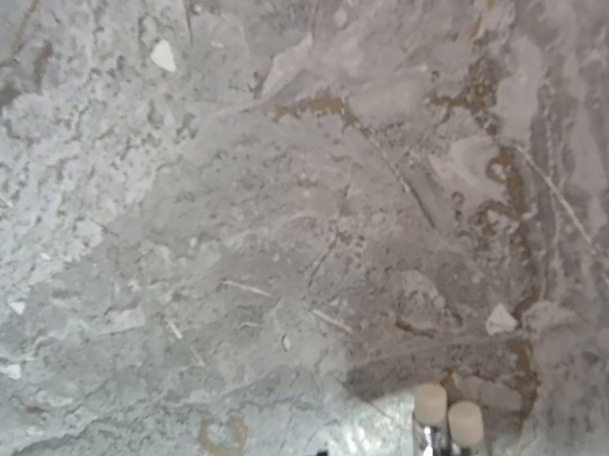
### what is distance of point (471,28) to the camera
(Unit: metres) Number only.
0.081

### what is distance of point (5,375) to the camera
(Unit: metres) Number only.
0.148

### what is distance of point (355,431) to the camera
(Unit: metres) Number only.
0.111

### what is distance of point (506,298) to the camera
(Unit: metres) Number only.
0.091

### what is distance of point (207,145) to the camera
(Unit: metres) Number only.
0.107

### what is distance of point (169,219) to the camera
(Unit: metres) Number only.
0.115

